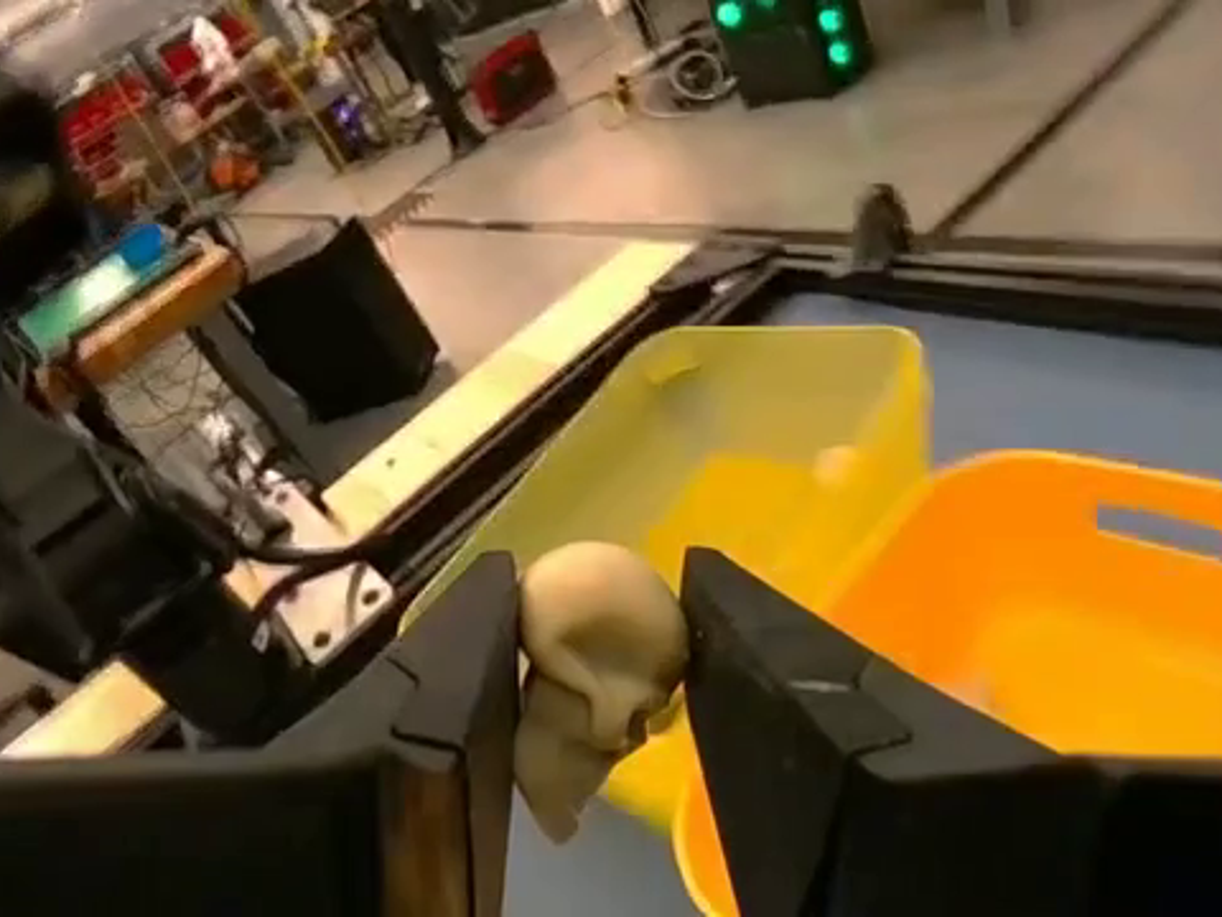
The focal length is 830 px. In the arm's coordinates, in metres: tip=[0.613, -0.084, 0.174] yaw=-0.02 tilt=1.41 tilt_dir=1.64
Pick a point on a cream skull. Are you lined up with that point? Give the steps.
Cream skull: at (594, 666)
Where the gripper would land if lowered straight down: (603, 596)
Gap right in the image ≈ -0.001 m
Gap up in the image ≈ -0.016 m
Image right, in the arm's axes = (cos(yaw), sin(yaw)) = (cos(-0.02), sin(-0.02)) = (1.000, -0.020)
Image up, in the arm's axes = (-sin(yaw), cos(yaw)) = (0.020, 1.000)
Move = gap right × image right + gap up × image up = -0.001 × (1.000, -0.020) + (-0.016) × (0.020, 1.000) = (-0.001, -0.016) m
Target = tip + move = (0.613, -0.084) + (-0.001, -0.016) = (0.612, -0.100) m
Length of the move = √((-0.001)² + (-0.016)²) = 0.016 m
Lined up (within 0.02 m)? 0.016 < 0.02, so yes
